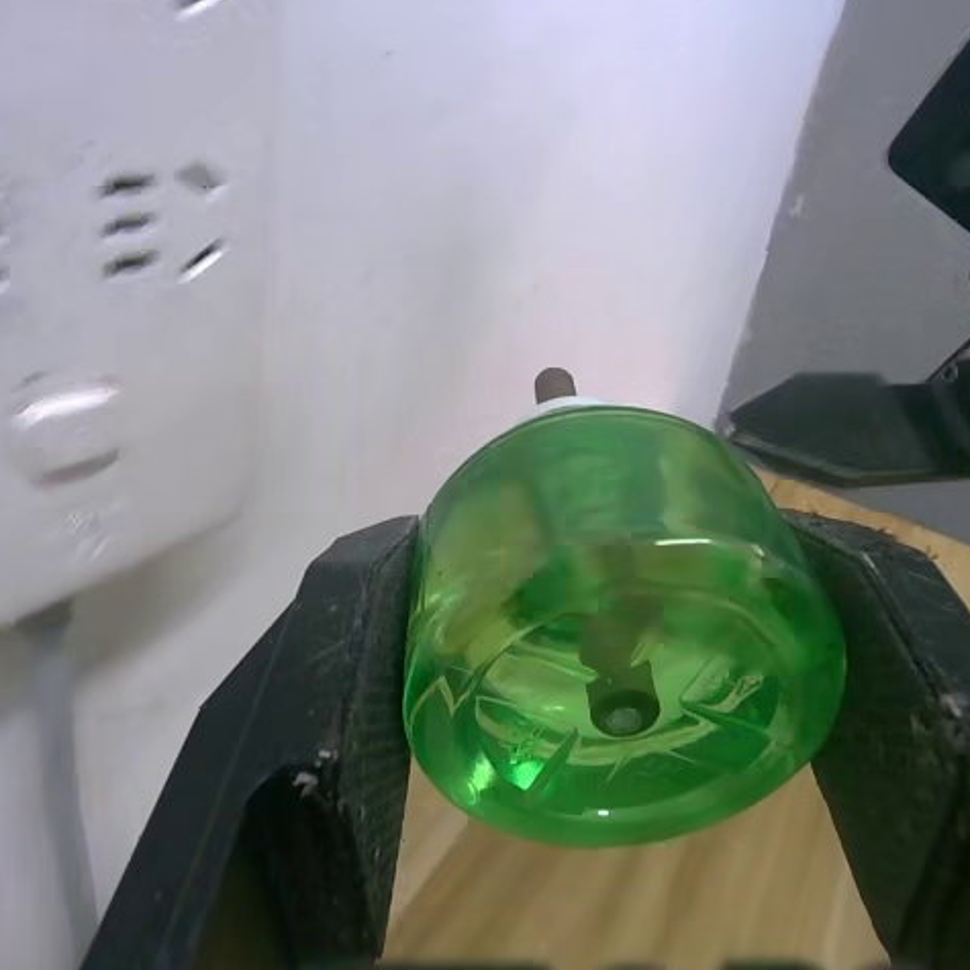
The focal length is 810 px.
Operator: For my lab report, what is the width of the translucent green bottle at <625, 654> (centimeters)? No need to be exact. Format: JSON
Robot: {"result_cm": 4}
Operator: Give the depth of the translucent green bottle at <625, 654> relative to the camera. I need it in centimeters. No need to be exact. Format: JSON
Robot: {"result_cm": 8}
